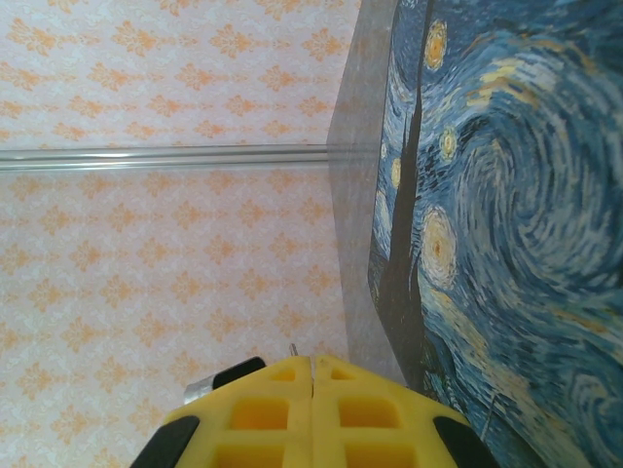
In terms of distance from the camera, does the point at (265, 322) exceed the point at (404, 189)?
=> yes
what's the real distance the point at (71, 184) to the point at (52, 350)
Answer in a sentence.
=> They're about 30.9 cm apart.
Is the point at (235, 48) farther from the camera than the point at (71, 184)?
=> no
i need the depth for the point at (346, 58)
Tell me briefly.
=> Close to 55.5 cm.
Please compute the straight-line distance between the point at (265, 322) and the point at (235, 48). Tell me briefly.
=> Close to 45.8 cm.
